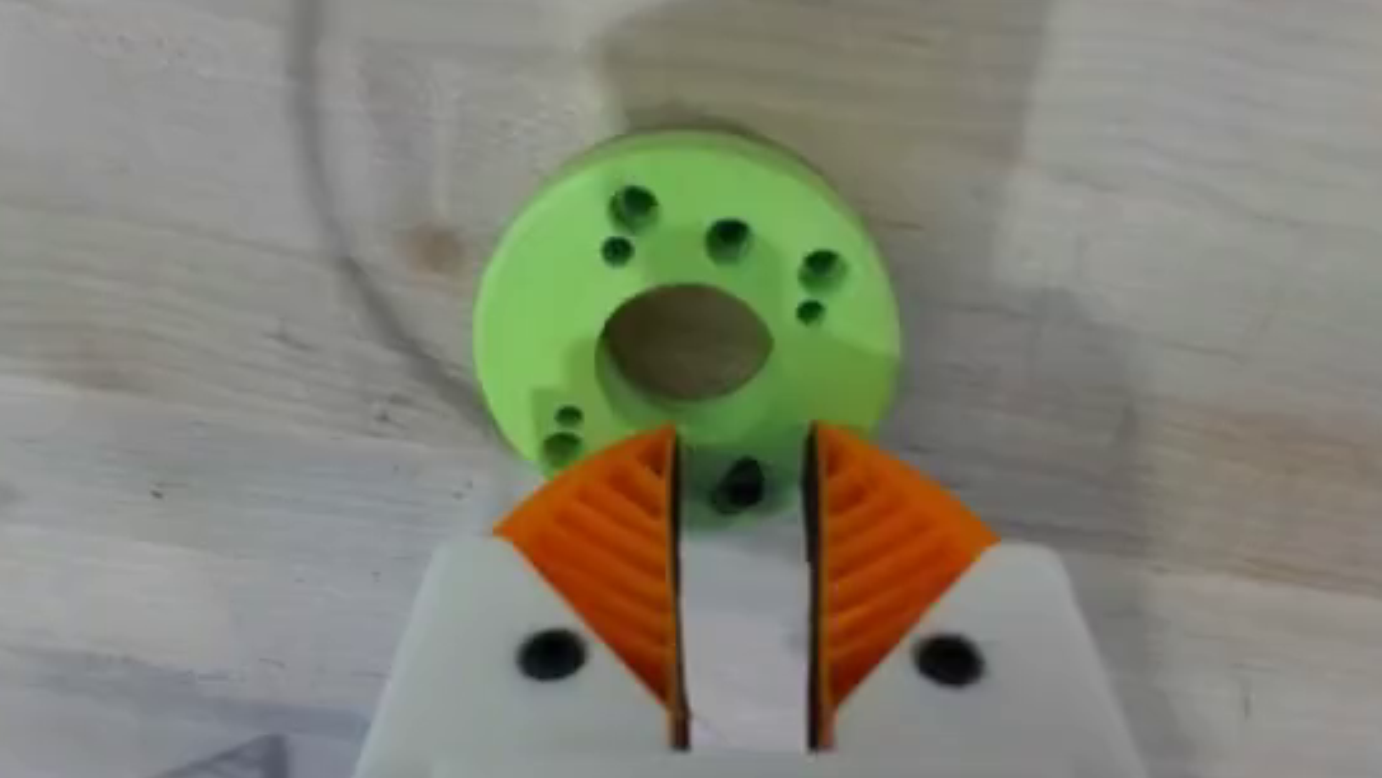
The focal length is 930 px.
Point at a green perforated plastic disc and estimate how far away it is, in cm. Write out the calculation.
Location: (684, 212)
Endpoints: (494, 254), (892, 384)
Size in the image = sqrt((892 - 494)^2 + (384 - 254)^2) = 419 px
Physical size ≈ 8.5 cm
Depth = focal length * physical size / size in the image = 930 * 8.5 / 419 = 18.9 cm
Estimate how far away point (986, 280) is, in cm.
20.6
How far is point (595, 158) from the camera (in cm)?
17.9
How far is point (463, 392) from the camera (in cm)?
22.2
